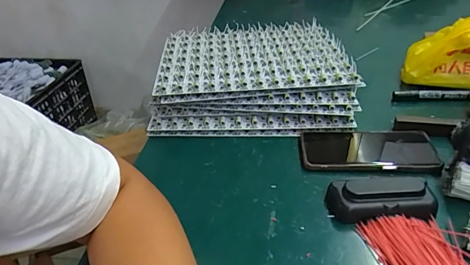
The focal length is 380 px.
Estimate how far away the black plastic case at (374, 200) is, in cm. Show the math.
Edges: (325, 202), (436, 197)
True size: about 11.8 cm
Size in the image = sqrt((436 - 325)^2 + (202 - 197)^2) = 111 px
Depth = focal length * true size / size in the image = 380 * 11.8 / 111 = 40.4 cm
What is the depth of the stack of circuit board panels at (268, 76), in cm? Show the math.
Edges: (151, 93), (361, 76)
True size: about 35.7 cm
Size in the image = sqrt((361 - 151)^2 + (93 - 76)^2) = 211 px
Depth = focal length * true size / size in the image = 380 * 35.7 / 211 = 64.3 cm
